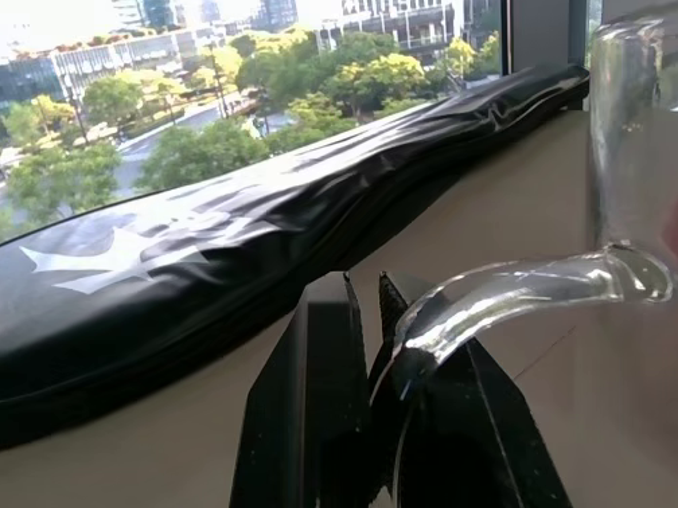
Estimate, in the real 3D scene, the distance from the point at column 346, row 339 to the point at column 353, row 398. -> 0.010 m
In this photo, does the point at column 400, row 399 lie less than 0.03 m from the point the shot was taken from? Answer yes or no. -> no
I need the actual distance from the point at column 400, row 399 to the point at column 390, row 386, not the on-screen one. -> 0.003 m
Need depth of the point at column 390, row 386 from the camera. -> 0.073 m
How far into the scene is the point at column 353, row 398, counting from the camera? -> 0.064 m
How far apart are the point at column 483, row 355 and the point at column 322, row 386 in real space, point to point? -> 0.024 m
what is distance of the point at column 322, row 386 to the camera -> 0.065 m
